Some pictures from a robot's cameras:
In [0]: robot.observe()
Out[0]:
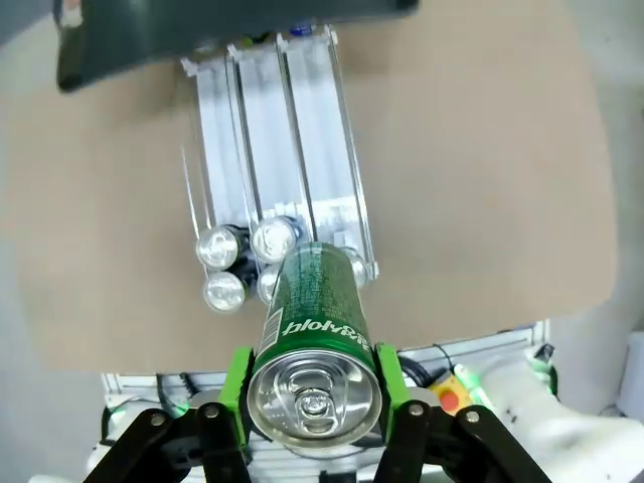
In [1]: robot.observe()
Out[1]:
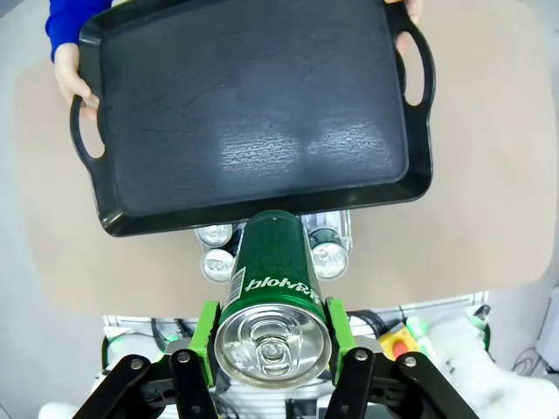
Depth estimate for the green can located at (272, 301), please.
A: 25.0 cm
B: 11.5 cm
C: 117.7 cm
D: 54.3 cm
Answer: B
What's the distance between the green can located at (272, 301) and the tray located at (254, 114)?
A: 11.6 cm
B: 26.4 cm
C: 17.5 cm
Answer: B
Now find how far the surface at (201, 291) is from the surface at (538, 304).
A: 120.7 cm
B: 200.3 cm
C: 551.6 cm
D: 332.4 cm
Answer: B
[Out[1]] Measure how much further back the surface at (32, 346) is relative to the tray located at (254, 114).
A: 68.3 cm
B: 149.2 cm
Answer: B
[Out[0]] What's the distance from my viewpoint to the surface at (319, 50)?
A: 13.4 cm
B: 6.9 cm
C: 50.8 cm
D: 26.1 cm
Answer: C
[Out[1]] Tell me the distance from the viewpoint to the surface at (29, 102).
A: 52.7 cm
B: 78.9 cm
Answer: A
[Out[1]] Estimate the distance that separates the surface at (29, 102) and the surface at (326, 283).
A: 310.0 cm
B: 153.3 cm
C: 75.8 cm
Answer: C
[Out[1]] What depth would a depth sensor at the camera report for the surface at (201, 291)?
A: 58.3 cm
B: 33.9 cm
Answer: A
